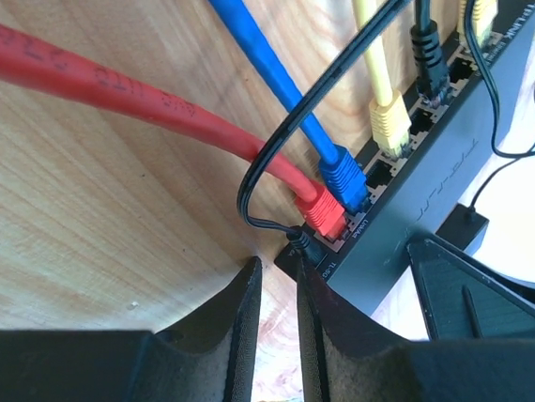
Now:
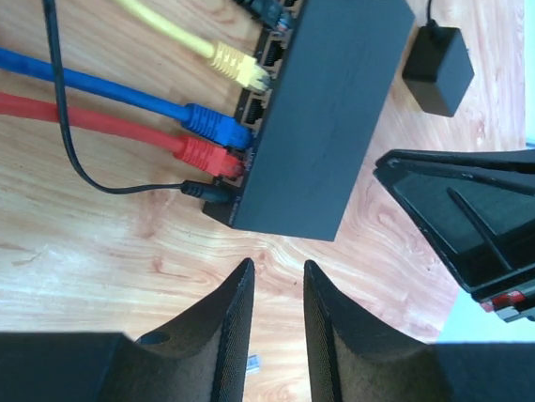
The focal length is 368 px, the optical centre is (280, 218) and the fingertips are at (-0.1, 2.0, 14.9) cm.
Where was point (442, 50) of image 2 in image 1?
[471, 230]
